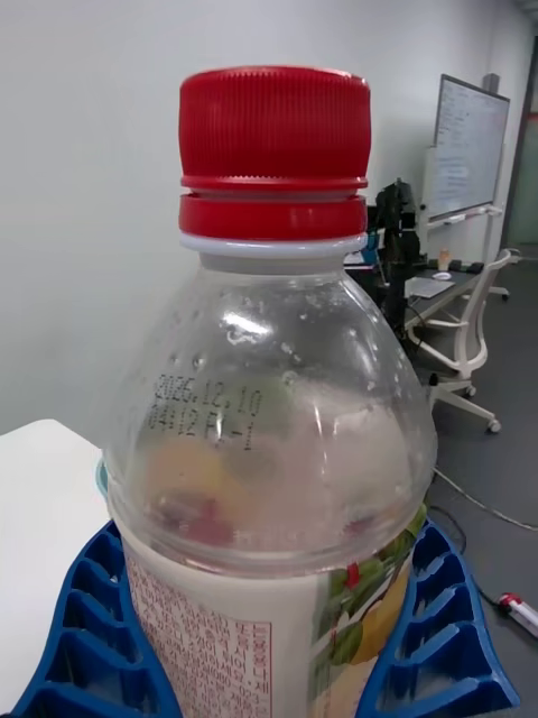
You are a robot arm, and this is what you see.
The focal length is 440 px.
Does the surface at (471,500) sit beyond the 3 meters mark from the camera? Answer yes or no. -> No
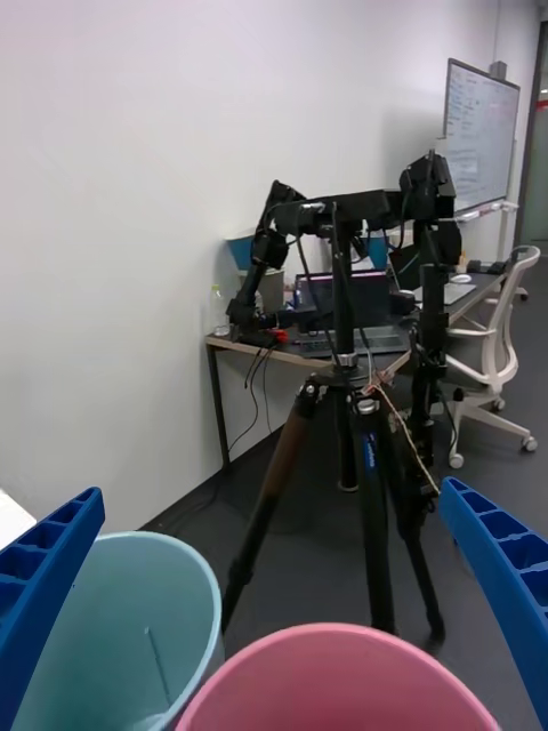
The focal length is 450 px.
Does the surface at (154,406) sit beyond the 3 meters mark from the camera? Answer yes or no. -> No
